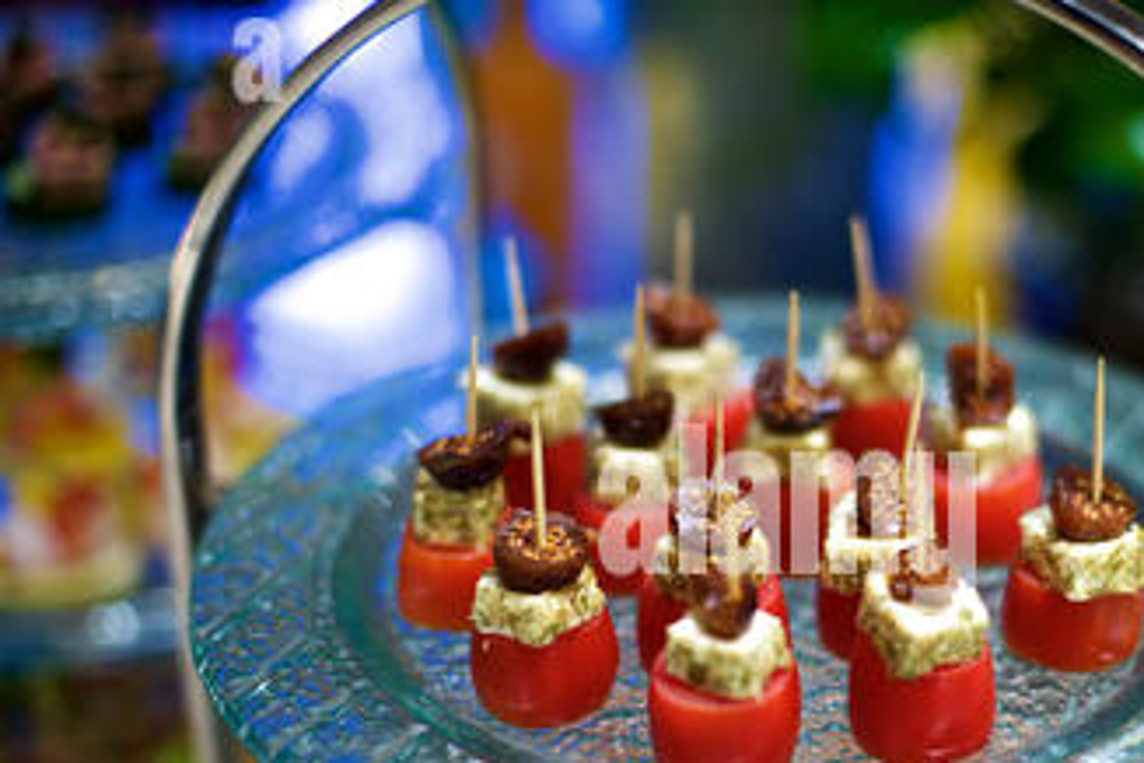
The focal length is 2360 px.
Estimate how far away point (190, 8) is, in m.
0.883
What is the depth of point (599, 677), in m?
0.562
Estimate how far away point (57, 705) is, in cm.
87.2
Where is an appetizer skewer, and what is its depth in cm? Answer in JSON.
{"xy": [540, 621], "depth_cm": 54.7}
